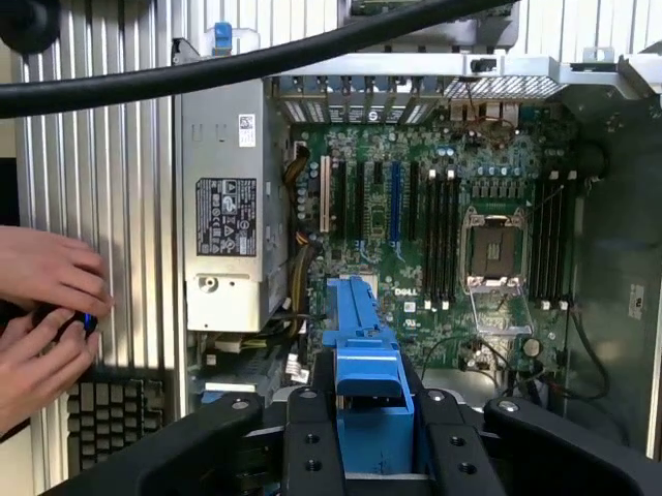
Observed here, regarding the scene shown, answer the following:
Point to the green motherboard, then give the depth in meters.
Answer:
(455, 237), 0.474 meters

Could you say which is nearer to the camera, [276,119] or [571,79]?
[571,79]

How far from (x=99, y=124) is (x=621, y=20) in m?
0.630

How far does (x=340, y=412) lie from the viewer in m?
0.111

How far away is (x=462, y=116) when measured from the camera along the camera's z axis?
45.1 centimetres

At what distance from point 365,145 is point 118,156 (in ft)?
1.002

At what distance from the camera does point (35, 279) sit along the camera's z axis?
440mm

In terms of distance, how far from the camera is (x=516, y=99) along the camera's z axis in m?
0.423

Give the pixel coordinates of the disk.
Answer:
(362, 331)

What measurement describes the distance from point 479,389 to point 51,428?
56.7 centimetres

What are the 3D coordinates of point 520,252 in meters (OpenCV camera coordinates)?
(0.223, 0.000, 0.474)

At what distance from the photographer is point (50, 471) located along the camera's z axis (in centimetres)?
54.7

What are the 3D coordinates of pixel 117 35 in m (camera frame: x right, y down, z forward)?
(-0.256, -0.261, 0.483)

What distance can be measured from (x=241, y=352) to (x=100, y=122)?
333 millimetres

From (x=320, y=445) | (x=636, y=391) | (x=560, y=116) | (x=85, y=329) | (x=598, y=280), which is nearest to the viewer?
(x=320, y=445)

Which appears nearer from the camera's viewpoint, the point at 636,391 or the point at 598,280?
the point at 636,391

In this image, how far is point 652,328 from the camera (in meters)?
0.343

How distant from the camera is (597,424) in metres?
0.419

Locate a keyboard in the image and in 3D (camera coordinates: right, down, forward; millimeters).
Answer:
(109,407), at (-278, 195, 505)

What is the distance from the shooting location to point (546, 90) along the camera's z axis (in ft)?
1.275
